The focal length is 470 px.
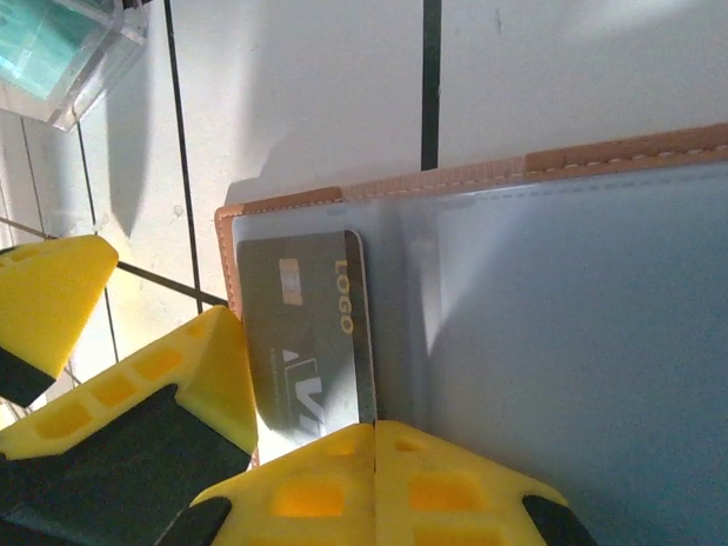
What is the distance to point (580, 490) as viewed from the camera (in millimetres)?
78

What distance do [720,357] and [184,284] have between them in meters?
0.162

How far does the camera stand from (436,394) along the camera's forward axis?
0.309 feet

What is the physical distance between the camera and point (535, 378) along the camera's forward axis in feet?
0.260

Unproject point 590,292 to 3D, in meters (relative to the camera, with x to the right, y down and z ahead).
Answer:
(0.034, 0.003, 0.070)

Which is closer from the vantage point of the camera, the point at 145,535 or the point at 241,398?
the point at 145,535

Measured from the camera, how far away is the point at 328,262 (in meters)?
0.104

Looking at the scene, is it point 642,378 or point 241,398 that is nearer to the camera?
point 642,378

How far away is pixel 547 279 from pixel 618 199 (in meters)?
0.016

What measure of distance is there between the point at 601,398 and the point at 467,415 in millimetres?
26

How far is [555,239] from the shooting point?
72mm

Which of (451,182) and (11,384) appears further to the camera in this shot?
(11,384)

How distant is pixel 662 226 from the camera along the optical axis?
0.062 m

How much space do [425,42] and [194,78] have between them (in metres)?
0.086

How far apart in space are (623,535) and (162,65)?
17.5 cm

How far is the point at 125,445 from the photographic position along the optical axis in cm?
9.7

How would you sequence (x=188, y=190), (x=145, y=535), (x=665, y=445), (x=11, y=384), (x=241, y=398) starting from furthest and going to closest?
1. (x=11, y=384)
2. (x=188, y=190)
3. (x=241, y=398)
4. (x=145, y=535)
5. (x=665, y=445)

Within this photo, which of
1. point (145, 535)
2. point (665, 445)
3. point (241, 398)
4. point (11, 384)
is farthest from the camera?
point (11, 384)

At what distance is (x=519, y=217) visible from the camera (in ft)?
0.248

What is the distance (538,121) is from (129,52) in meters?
0.155

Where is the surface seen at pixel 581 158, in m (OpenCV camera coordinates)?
(0.033, -0.017, 0.069)

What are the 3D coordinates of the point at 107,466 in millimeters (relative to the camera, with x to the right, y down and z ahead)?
(-53, 40, 95)

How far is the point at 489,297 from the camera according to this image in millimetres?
82
